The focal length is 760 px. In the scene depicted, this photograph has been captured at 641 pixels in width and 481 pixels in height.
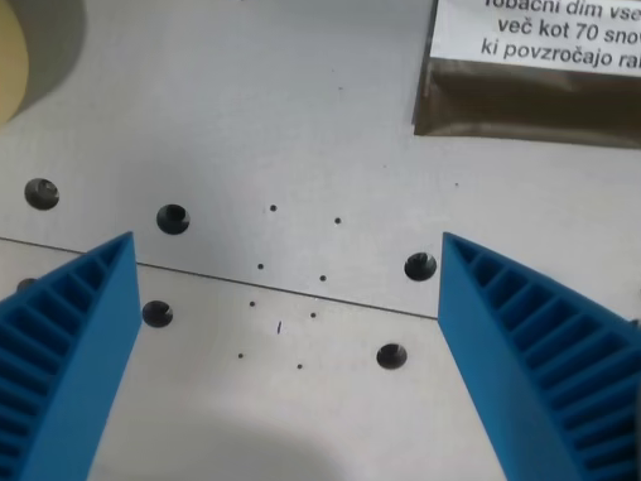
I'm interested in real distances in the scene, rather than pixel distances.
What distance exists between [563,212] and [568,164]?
2.7cm

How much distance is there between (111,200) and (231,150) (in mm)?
71

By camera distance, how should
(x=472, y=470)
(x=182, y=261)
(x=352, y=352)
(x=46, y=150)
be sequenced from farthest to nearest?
1. (x=472, y=470)
2. (x=352, y=352)
3. (x=182, y=261)
4. (x=46, y=150)

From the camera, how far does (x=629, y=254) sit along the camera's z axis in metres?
0.431

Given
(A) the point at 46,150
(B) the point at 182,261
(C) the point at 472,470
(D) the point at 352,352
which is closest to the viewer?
(A) the point at 46,150

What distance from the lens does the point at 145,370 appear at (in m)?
0.454

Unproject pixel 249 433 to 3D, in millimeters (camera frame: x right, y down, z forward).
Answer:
(-44, 120, 475)

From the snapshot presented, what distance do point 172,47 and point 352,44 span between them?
89mm

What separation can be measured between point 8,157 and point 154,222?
82 mm

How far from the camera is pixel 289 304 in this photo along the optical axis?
438mm

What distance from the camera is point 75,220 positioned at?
0.413 meters

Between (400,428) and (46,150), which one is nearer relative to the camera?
(46,150)

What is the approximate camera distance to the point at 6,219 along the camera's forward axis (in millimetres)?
411

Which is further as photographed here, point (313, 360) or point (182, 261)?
point (313, 360)

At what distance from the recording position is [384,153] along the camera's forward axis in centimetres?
40.3

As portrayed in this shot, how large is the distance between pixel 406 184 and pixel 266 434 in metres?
0.183

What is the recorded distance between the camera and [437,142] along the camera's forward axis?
15.77 inches

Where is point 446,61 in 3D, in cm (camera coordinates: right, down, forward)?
(6.2, -8.8, 38.0)

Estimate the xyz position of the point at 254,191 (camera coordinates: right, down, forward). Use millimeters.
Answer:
(-36, -27, 409)

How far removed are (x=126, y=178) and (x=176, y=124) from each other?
41 millimetres

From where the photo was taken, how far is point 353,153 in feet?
1.319

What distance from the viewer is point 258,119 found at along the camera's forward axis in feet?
1.288

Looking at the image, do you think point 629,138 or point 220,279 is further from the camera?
point 220,279
